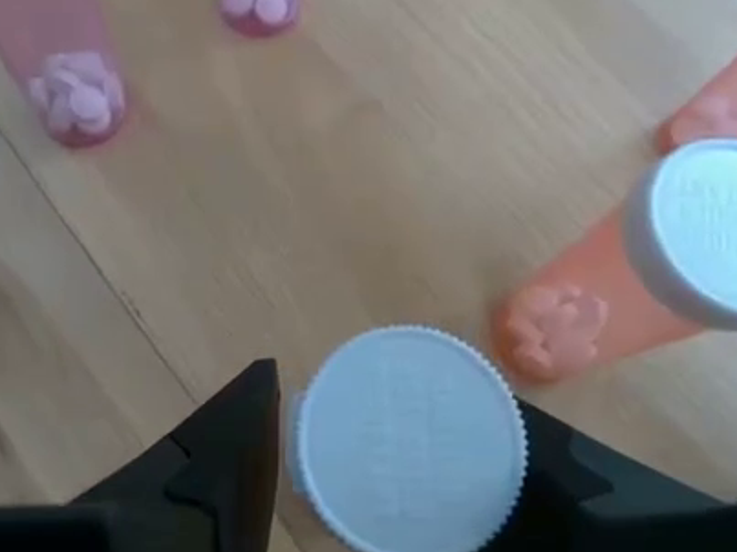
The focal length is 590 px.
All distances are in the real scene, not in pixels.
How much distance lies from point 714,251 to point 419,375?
0.043 meters

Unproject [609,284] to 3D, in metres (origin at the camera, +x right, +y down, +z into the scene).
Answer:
(0.038, 0.001, 0.097)

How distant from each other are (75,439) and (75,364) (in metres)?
0.033

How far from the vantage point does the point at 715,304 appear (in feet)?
0.259

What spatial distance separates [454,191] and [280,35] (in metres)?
0.062

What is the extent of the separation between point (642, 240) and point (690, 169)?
0.040 ft

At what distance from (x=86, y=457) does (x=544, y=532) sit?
0.767ft

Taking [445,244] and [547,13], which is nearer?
[445,244]

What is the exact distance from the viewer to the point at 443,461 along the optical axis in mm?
65

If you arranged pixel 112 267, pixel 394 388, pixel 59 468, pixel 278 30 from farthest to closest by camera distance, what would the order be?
1. pixel 59 468
2. pixel 278 30
3. pixel 112 267
4. pixel 394 388

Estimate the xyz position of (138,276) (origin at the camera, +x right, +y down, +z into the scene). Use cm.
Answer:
(-5.2, 0.0, 12.8)

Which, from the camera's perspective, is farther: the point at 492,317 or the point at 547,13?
the point at 547,13

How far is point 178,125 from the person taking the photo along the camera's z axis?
142mm

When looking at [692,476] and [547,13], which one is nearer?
[692,476]

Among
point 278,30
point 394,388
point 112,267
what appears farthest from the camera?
point 278,30

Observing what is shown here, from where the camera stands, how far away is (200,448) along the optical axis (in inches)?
2.70

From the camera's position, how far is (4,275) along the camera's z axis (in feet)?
0.863

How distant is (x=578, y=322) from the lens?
0.116m

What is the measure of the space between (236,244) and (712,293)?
0.093 meters

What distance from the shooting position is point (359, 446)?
6.5 centimetres

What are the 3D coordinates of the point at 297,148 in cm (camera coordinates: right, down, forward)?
(-1.8, -3.1, 14.5)

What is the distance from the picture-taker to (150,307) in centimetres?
12.6

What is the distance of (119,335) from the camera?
0.868ft
